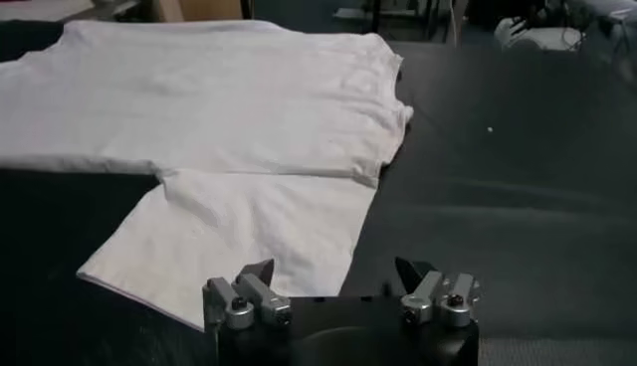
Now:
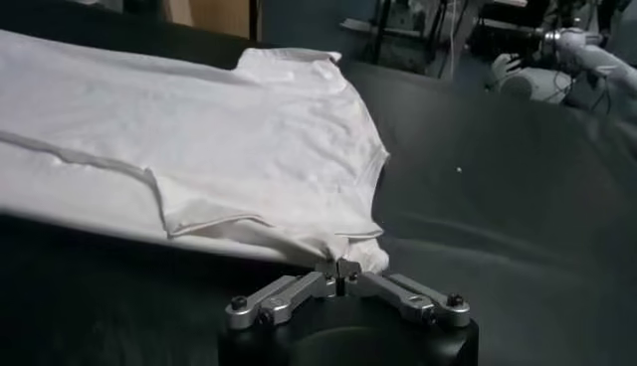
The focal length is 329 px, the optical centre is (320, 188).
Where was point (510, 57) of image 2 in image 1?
[512, 21]
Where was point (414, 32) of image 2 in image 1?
[409, 11]
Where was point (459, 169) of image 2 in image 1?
[489, 129]
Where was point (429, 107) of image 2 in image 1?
[445, 72]
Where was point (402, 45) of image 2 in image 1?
[398, 26]
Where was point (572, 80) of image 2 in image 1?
[582, 34]
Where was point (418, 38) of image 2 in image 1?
[413, 17]
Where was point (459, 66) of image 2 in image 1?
[461, 37]
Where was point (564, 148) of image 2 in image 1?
[598, 93]
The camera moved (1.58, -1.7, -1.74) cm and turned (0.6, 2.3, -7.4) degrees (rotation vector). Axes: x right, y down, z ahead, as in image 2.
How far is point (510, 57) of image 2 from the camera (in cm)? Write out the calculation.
Match in image 1: (512, 21)
Lens distortion: small
Corrected for the turn = (512, 21) rotated by (-0.6, -2.3, 7.4) degrees = (513, 54)
Parallax in x = 513 - 510 = 3 px, too small to triangulate
Depth by eye ≈ 245.1 cm
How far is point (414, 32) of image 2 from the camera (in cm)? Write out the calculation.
Match in image 1: (409, 11)
Lens distortion: small
Corrected for the turn = (409, 11) rotated by (-0.6, -2.3, 7.4) degrees = (416, 29)
Parallax in y = 29 - 32 = -3 px, too small to triangulate
Depth by eye ≈ 348.5 cm
